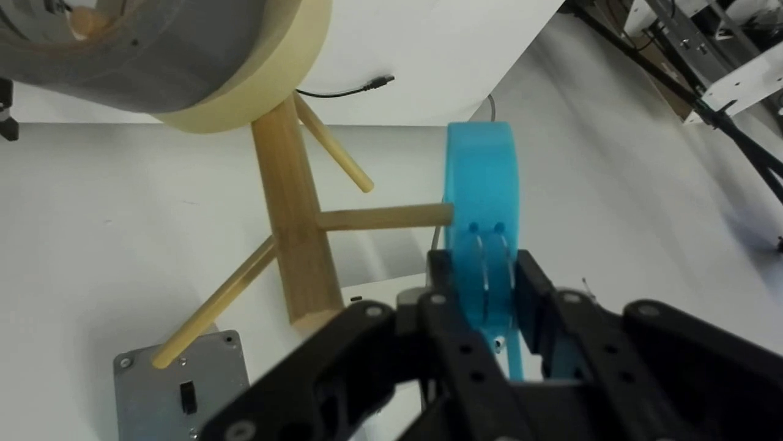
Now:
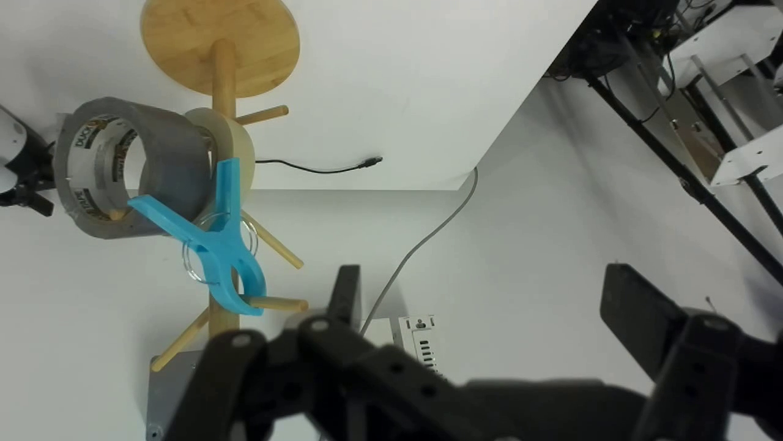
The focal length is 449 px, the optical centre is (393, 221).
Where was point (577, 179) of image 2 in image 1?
[566, 120]
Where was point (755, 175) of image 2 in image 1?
[724, 111]
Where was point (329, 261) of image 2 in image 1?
hidden
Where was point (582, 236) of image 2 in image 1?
[583, 178]
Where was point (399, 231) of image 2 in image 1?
[403, 177]
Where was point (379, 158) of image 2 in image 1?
[389, 77]
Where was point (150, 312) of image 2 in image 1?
[97, 297]
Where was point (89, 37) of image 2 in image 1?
out of view
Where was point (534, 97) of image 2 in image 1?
hidden
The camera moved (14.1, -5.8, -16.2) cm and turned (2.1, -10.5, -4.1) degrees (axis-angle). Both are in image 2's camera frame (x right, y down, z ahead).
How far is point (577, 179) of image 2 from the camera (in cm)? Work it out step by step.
In image 1: (566, 120)
Lens distortion: small
Without the rotation = (566, 120) rotated by (-2.1, 10.5, 4.1) degrees = (674, 145)
Shift in x = 674 - 577 = 97 px
Pixels from centre = 674 - 393 = 281 px
Depth = (focal length * move right - pixels from centre * move ahead) / shift = (449 * 14.1 - 281 * (-16.2)) / 97 = (6330.9 - (-4552.2)) / 97 = 10883.1 / 97 = 112.2 cm
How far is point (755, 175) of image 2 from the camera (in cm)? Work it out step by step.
In image 1: (724, 111)
Lens distortion: small
Without the rotation = (724, 111) rotated by (-2.1, 10.5, 4.1) degrees = (877, 142)
Shift in x = 877 - 755 = 122 px
Pixels from centre = 877 - 393 = 484 px
Depth = (focal length * move right - pixels from centre * move ahead) / shift = (449 * 14.1 - 484 * (-16.2)) / 122 = (6330.9 - (-7840.8)) / 122 = 14171.7 / 122 = 116.2 cm
